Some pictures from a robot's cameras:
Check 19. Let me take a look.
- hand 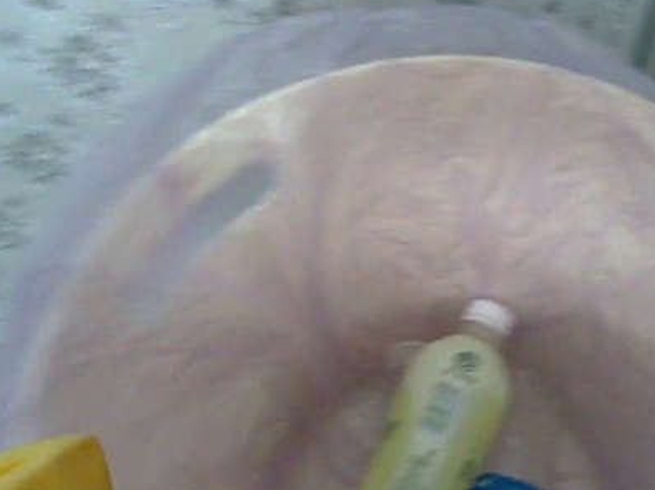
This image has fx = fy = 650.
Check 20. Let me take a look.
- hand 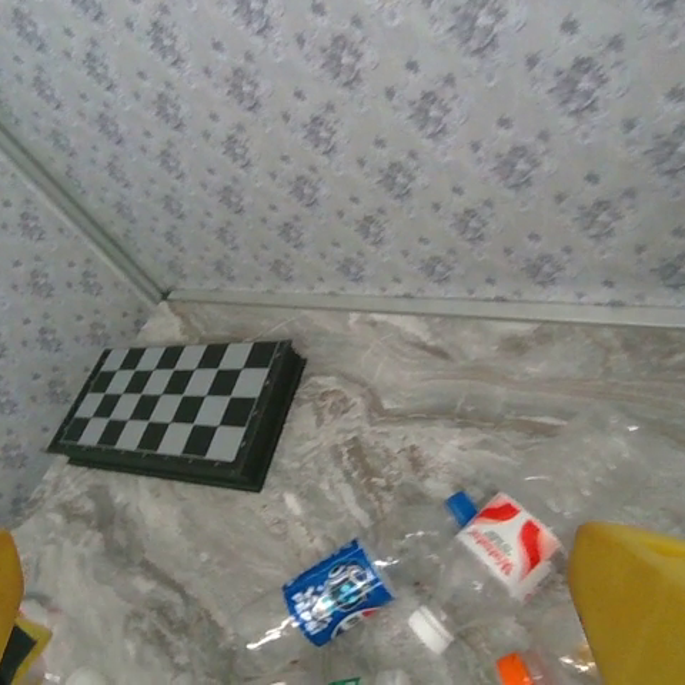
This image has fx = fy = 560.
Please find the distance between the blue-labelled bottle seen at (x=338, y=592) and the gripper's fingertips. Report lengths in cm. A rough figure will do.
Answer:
39 centimetres
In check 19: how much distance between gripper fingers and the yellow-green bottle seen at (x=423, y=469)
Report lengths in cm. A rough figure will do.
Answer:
27 centimetres
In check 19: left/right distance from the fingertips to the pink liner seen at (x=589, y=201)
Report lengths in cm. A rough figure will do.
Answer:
Right 8 centimetres
